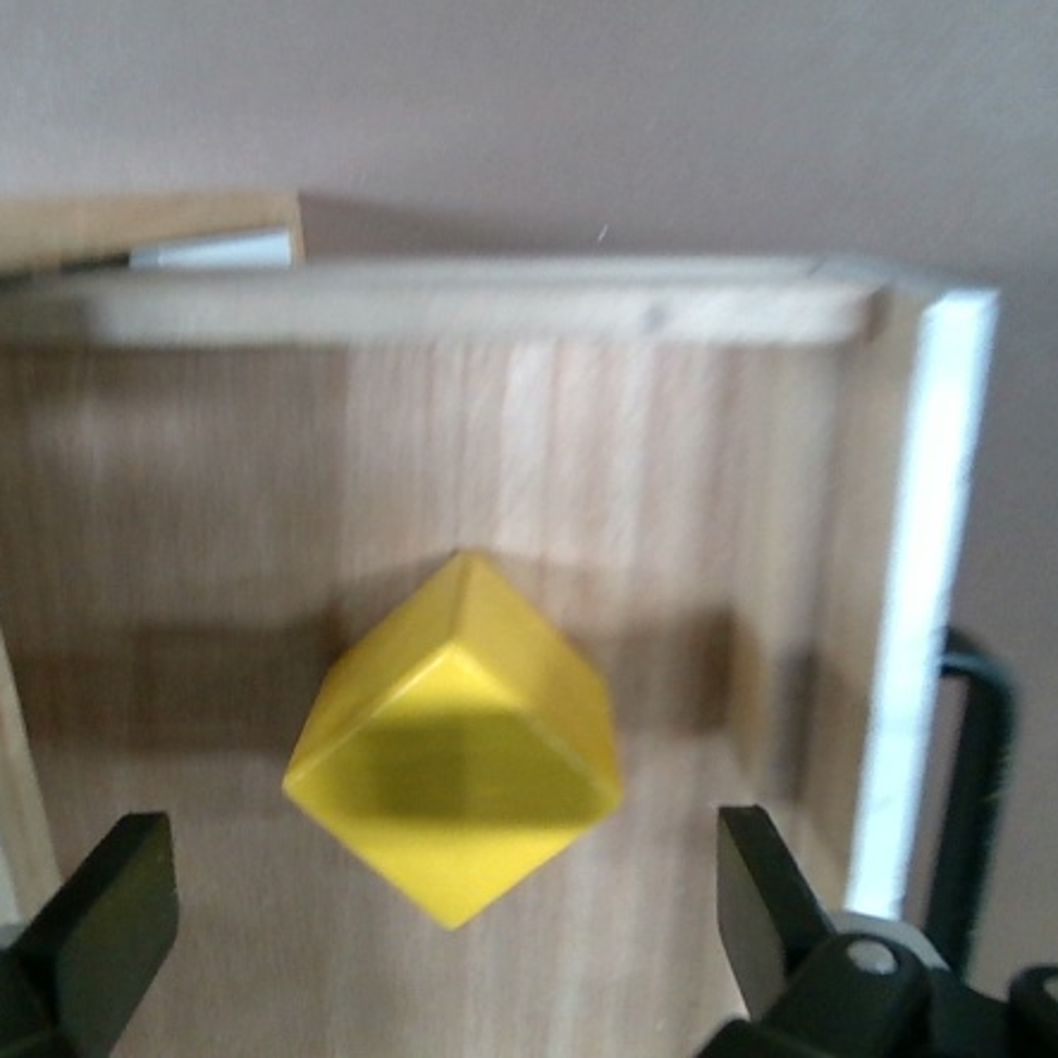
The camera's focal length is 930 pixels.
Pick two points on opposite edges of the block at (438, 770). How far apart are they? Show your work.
Physical size ≈ 6.2 cm
Edge pixels: (354, 852), (569, 645)
Size in the image = √((569 − 354)² + (852 − 645)²) = 298 px
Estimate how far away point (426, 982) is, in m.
0.24
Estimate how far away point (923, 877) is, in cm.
34.7
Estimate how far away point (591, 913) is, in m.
0.23
